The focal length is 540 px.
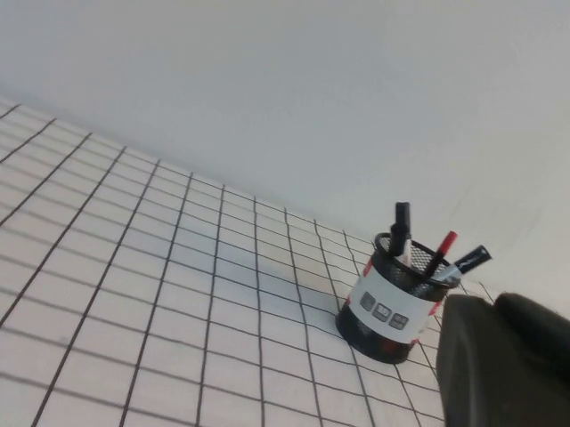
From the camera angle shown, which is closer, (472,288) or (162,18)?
(162,18)

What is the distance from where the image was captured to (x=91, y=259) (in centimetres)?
48.3

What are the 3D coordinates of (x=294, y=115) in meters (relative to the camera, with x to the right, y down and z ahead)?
(0.020, -0.148, 0.751)

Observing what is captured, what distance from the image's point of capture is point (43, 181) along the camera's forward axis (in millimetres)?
576

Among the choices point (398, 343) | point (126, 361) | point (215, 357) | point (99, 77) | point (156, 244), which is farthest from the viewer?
point (99, 77)

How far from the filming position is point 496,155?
774mm

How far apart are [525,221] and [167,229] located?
21.29 inches

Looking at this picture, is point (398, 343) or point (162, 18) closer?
point (398, 343)

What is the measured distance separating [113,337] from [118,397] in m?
0.058

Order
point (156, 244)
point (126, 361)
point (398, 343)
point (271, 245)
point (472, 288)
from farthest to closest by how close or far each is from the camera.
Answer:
point (472, 288)
point (271, 245)
point (156, 244)
point (398, 343)
point (126, 361)

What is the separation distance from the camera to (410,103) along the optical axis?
74.3 centimetres

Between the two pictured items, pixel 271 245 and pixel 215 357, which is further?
pixel 271 245

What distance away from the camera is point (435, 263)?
0.544 metres

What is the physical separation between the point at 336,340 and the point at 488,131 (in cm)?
41.1

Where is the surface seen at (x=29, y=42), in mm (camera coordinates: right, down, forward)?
(-327, -235, 713)

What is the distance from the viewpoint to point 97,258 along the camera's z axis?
488 mm

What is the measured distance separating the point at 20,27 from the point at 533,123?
0.698 m

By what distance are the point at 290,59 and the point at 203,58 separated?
0.380ft

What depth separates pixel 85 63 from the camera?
724mm

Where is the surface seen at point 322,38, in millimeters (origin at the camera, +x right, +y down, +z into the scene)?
(56, -239, 708)

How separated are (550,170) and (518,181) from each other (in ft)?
0.151

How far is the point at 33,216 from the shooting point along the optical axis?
50.8 centimetres

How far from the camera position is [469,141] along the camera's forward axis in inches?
30.14
